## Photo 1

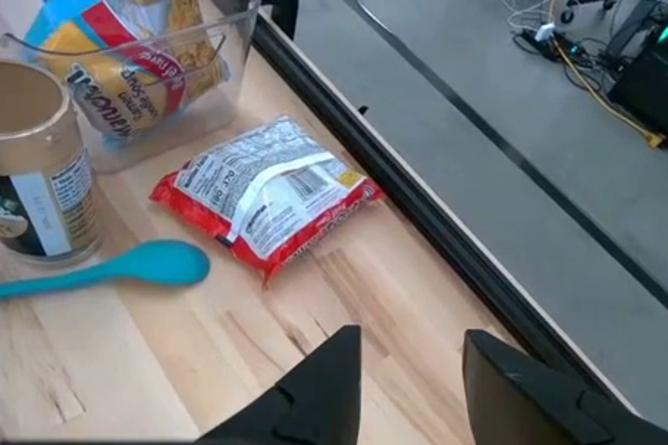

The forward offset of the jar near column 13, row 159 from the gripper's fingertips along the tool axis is 5.4 in.
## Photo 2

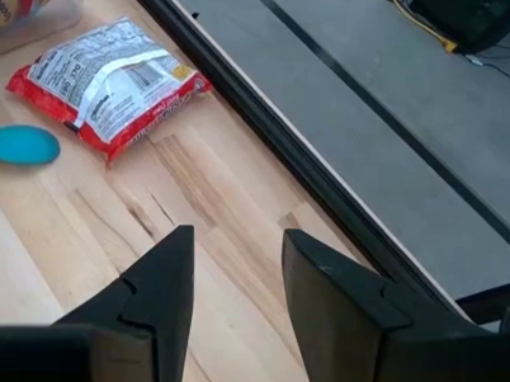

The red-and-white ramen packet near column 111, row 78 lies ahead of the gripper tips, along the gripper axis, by 9.2 in.
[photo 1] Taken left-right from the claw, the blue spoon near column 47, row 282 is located 8.3 in to the left.
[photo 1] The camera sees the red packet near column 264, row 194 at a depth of 12.9 in.
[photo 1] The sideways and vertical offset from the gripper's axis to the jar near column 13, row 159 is 7.2 in to the left and 0.9 in up.
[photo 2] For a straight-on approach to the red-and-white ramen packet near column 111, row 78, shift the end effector 3.2 in to the left and 0.5 in up.
